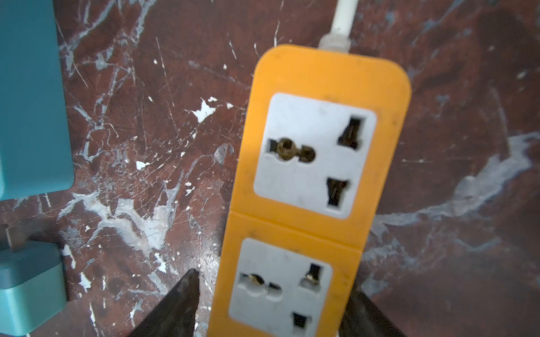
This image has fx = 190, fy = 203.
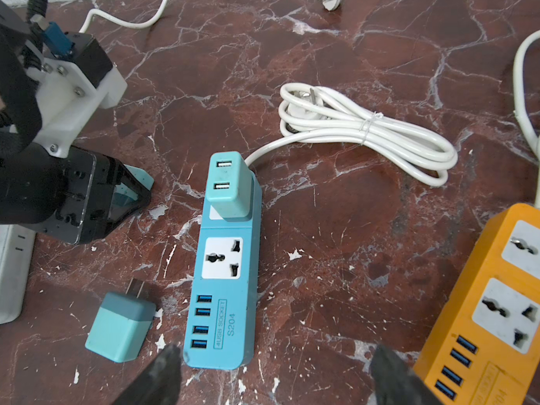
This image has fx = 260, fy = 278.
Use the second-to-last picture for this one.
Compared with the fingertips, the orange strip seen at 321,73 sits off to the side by 0.7 inches right.
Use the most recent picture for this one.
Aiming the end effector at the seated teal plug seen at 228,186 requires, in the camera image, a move up.
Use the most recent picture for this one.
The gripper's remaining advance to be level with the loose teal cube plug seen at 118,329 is 3.7 inches.
